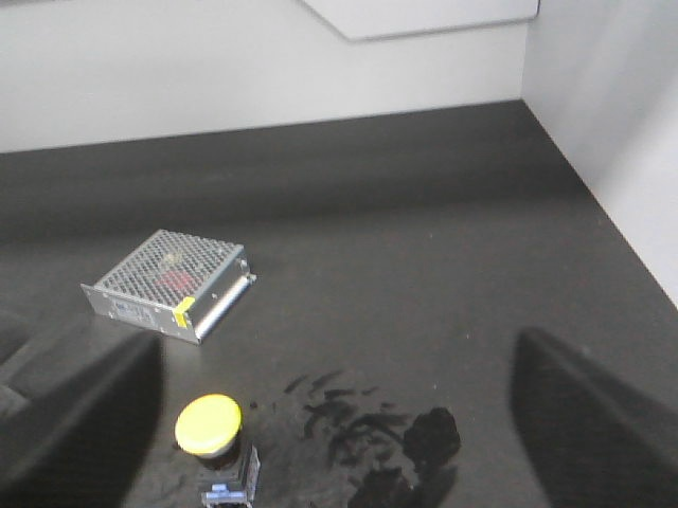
Lining my fingers up with the yellow-capped button @ column 208, row 423 takes a sideways move of 7.5 cm to the left.
Per the wrist feed, pointing the jaws at the yellow-capped button @ column 208, row 423 needs a move down.
The yellow-capped button @ column 208, row 423 lies ahead of the gripper tips, along the gripper axis, by 15.2 cm.
